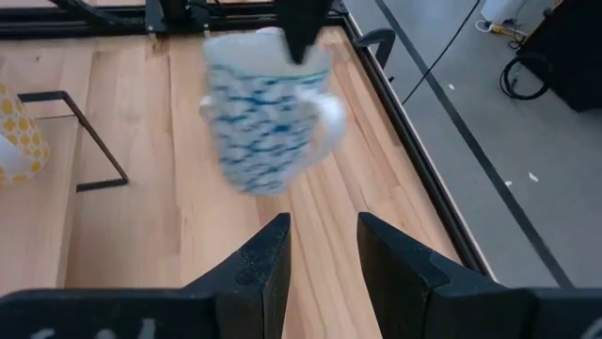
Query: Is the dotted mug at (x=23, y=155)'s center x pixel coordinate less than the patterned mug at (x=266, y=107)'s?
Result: yes
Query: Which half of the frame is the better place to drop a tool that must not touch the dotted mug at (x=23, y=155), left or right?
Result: right
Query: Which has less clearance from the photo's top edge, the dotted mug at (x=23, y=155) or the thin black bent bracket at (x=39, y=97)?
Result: the thin black bent bracket
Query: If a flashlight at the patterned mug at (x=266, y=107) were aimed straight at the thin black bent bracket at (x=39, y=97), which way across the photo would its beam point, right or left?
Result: left
